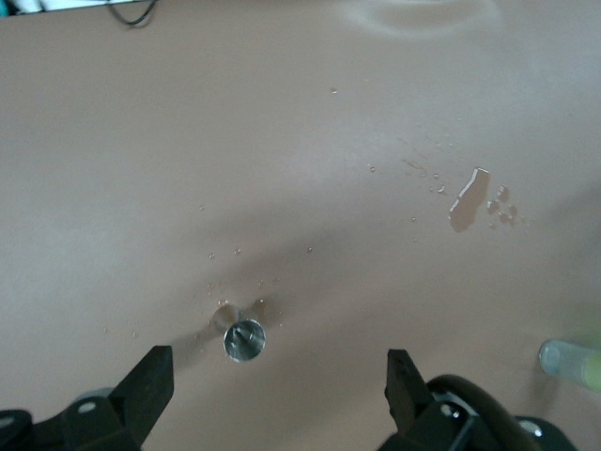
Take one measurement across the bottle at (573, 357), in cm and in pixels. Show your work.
Real size: about 6.9 cm
Opposite edges: (568, 379), (576, 344)
Size in the image = sqrt((576 - 568)^2 + (379 - 344)^2) = 36 px
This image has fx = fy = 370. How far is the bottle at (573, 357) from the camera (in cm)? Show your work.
Depth = focal length * real size / size in the image = 370 * 6.9 / 36 = 70.9 cm
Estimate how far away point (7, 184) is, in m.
0.430
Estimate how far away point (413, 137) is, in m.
0.642
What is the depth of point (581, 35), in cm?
81.7
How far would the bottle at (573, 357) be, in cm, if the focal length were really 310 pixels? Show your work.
Depth = focal length * real size / size in the image = 310 * 6.9 / 36 = 59.4 cm
